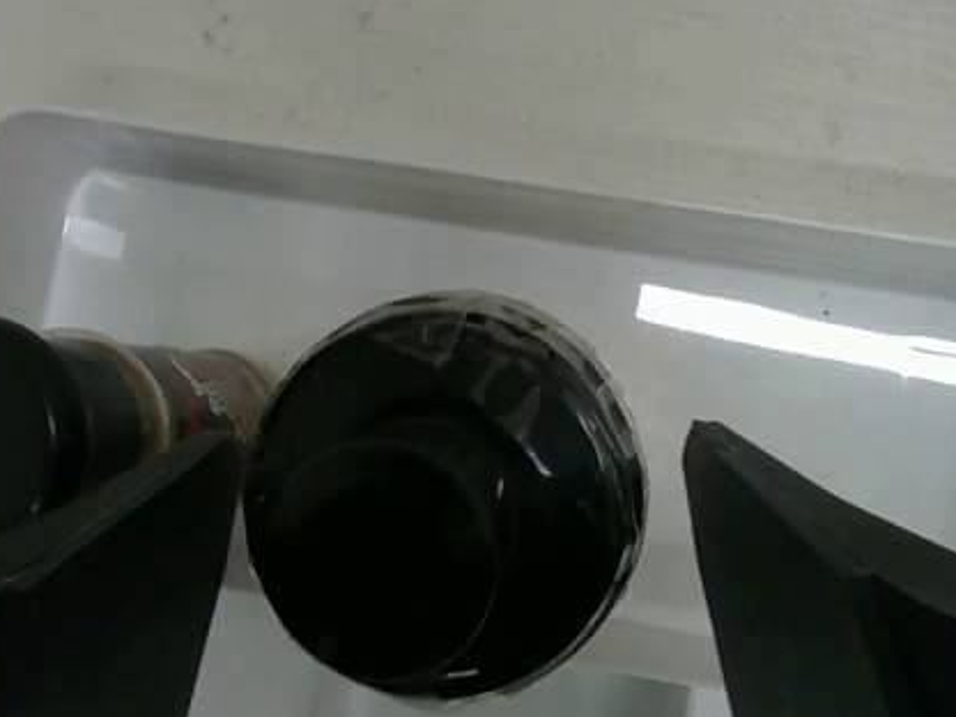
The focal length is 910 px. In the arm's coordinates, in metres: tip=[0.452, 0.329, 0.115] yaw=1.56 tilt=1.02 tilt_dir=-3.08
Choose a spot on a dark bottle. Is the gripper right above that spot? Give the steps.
Dark bottle: pixel (446, 483)
Going straight down, the gripper lands at: (458, 449)
Offset right in the picture ~ 0.007 m
Offset up in the picture ~ -0.004 m
Picture right, in the arm's axes = (cos(yaw), sin(yaw)) = (cos(1.56), sin(1.56)) = (0.011, 1.000)
Picture up, in the arm's axes = (-sin(yaw), cos(yaw)) = (-1.000, 0.011)
Move = offset right * picture right + offset up * picture up = 0.007 * (0.011, 1.000) + (-0.004) * (-1.000, 0.011) = (0.004, 0.007) m
Goal = tip + move = (0.452, 0.329) + (0.004, 0.007) = (0.456, 0.336) m
Distance to move = sqrt(0.004**2 + 0.007**2) = 0.008 m
Lined up (within 0.02 m)? 0.008 < 0.02, so yes
